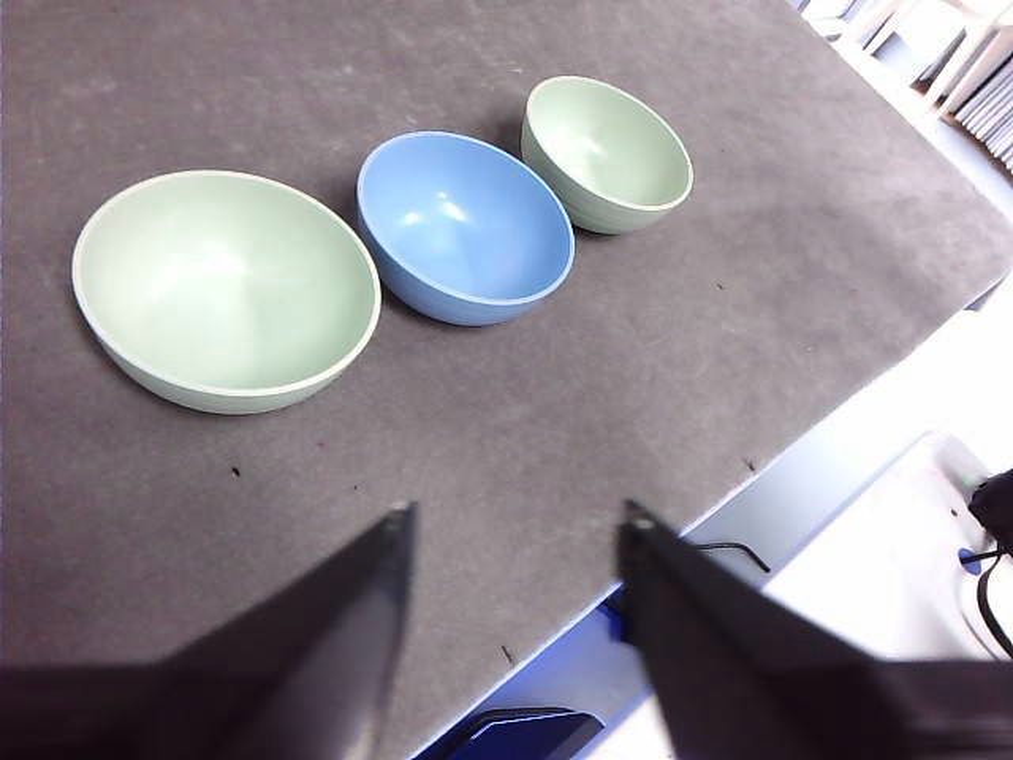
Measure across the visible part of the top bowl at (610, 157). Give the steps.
Real size ≈ 13.8 cm
Edge pixels: (547, 80), (656, 218)
Apparent size = sqrt((656 - 547)^2 + (218 - 80)^2) = 176 px
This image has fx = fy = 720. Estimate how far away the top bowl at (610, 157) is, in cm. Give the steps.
Depth = focal length * real size / apparent size = 720 * 13.8 / 176 = 56.5 cm
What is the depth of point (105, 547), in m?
0.313
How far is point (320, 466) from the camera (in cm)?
37.0
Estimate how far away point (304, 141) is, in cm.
49.4
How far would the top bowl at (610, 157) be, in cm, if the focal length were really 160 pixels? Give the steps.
Depth = focal length * real size / apparent size = 160 * 13.8 / 176 = 12.5 cm
